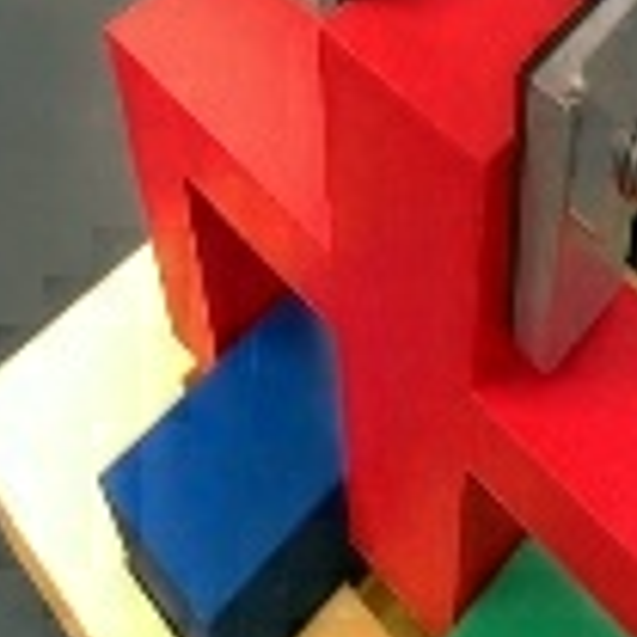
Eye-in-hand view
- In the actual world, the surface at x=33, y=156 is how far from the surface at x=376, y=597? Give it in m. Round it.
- Approx. 0.21 m.
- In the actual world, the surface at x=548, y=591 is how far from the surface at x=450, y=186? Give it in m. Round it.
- Approx. 0.08 m.
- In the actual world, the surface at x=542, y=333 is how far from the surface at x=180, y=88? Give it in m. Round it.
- Approx. 0.08 m.
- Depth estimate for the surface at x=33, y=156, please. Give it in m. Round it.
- Approx. 0.38 m.
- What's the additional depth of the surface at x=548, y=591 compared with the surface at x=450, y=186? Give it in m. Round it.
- Approx. 0.06 m.
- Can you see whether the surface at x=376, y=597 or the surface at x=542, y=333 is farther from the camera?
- The surface at x=376, y=597.
